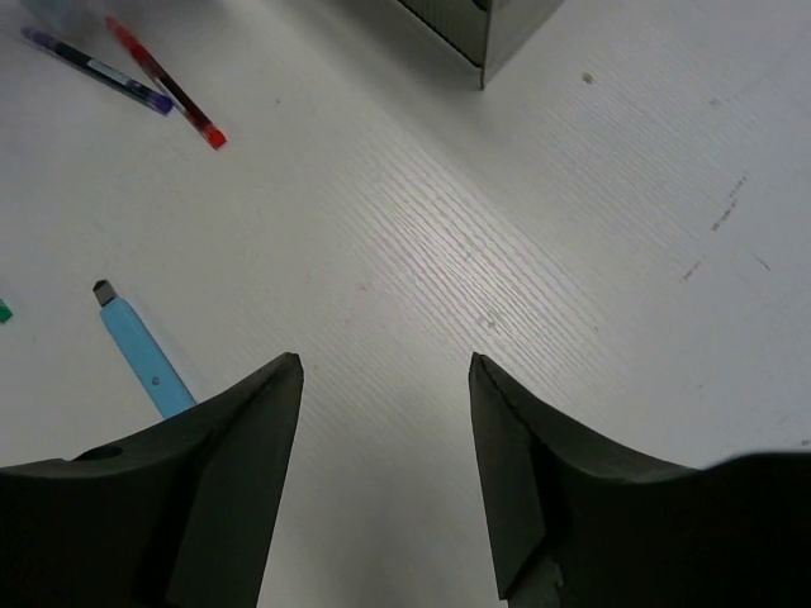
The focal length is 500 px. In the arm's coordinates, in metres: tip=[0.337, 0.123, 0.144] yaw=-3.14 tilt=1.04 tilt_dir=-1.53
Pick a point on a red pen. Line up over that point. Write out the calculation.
Red pen: at (145, 60)
Where the gripper would land: (410, 377)
Gap right in the image ≈ -0.169 m
Gap up in the image ≈ 0.196 m
Image right, in the arm's axes = (cos(yaw), sin(yaw)) = (cos(-3.14), sin(-3.14)) = (-1.000, -0.002)
Image up, in the arm's axes = (-sin(yaw), cos(yaw)) = (0.002, -1.000)
Move = gap right × image right + gap up × image up = -0.169 × (-1.000, -0.002) + 0.196 × (0.002, -1.000) = (0.169, -0.196) m
New position = tip + move = (0.337, 0.123) + (0.169, -0.196) = (0.506, -0.073) m
Length of the move = √(0.169² + (-0.196)²) = 0.259 m
Lined up already (within 0.02 m)? 0.259 ≥ 0.02, so no
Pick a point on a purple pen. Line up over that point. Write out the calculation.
Purple pen: at (85, 63)
Where the gripper would land: (410, 377)
Gap right in the image ≈ -0.207 m
Gap up in the image ≈ 0.194 m
Image right, in the arm's axes = (cos(yaw), sin(yaw)) = (cos(-3.14), sin(-3.14)) = (-1.000, -0.002)
Image up, in the arm's axes = (-sin(yaw), cos(yaw)) = (0.002, -1.000)
Move = gap right × image right + gap up × image up = -0.207 × (-1.000, -0.002) + 0.194 × (0.002, -1.000) = (0.207, -0.194) m
New position = tip + move = (0.337, 0.123) + (0.207, -0.194) = (0.544, -0.071) m
Length of the move = √(0.207² + (-0.194)²) = 0.284 m
Lined up already (within 0.02 m)? 0.284 ≥ 0.02, so no
